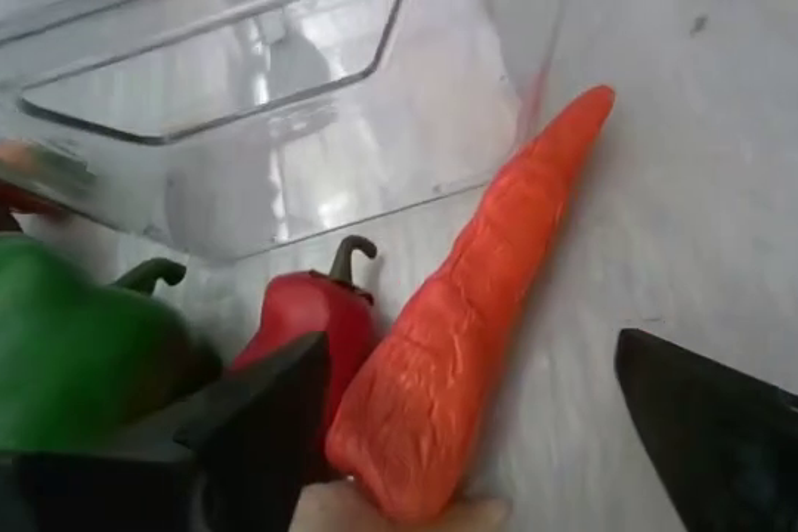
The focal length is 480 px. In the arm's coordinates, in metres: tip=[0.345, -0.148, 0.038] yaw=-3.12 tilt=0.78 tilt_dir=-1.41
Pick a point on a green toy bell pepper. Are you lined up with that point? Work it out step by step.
Green toy bell pepper: at (40, 348)
Spot straight below the gripper: (476, 366)
Gap right in the picture ≈ -0.093 m
Gap up in the picture ≈ -0.001 m
Picture right, in the arm's axes = (cos(yaw), sin(yaw)) = (cos(-3.12), sin(-3.12)) = (-1.000, -0.022)
Picture up, in the arm's axes = (-sin(yaw), cos(yaw)) = (0.022, -1.000)
Move = gap right * picture right + gap up * picture up = -0.093 * (-1.000, -0.022) + (-0.001) * (0.022, -1.000) = (0.093, 0.003) m
New position = tip + move = (0.345, -0.148) + (0.093, 0.003) = (0.438, -0.145) m
Distance to move = sqrt(0.093^2 + 0.003^2) = 0.093 m
Lined up (within 0.02 m)? 0.093 >= 0.02, so no
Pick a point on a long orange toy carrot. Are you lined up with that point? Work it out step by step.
Long orange toy carrot: at (469, 333)
Spot straight below the gripper: (476, 366)
Gap right in the picture ≈ -0.002 m
Gap up in the picture ≈ 0.009 m
Picture right, in the arm's axes = (cos(yaw), sin(yaw)) = (cos(-3.12), sin(-3.12)) = (-1.000, -0.022)
Picture up, in the arm's axes = (-sin(yaw), cos(yaw)) = (0.022, -1.000)
Move = gap right * picture right + gap up * picture up = -0.002 * (-1.000, -0.022) + 0.009 * (0.022, -1.000) = (0.002, -0.009) m
New position = tip + move = (0.345, -0.148) + (0.002, -0.009) = (0.347, -0.157) m
Distance to move = sqrt(0.002^2 + (-0.009)^2) = 0.009 m
Lined up (within 0.02 m)? 0.009 < 0.02, so yes
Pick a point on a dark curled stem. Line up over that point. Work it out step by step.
Dark curled stem: at (343, 263)
Spot straight below the gripper: (476, 366)
Gap right in the picture ≈ -0.042 m
Gap up in the picture ≈ 0.039 m
Picture right, in the arm's axes = (cos(yaw), sin(yaw)) = (cos(-3.12), sin(-3.12)) = (-1.000, -0.022)
Picture up, in the arm's axes = (-sin(yaw), cos(yaw)) = (0.022, -1.000)
Move = gap right * picture right + gap up * picture up = -0.042 * (-1.000, -0.022) + 0.039 * (0.022, -1.000) = (0.043, -0.038) m
New position = tip + move = (0.345, -0.148) + (0.043, -0.038) = (0.388, -0.186) m
Distance to move = sqrt(0.043^2 + (-0.038)^2) = 0.057 m
Lined up before moving (within 0.02 m)? 0.057 >= 0.02, so no
